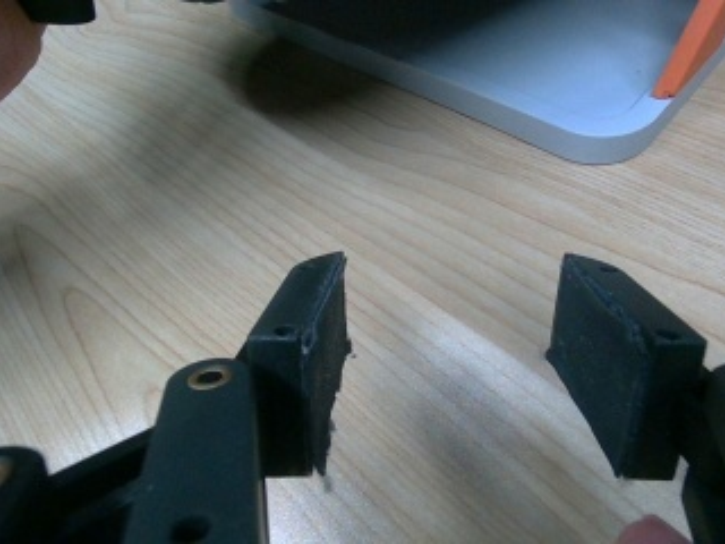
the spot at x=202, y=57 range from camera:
252 millimeters
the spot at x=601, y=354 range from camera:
80 millimeters
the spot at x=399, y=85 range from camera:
207 millimeters
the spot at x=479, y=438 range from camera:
122 millimeters
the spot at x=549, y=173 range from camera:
167 millimeters
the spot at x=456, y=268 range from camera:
152 millimeters
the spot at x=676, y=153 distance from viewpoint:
161 millimeters
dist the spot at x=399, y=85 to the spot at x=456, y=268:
96 millimeters
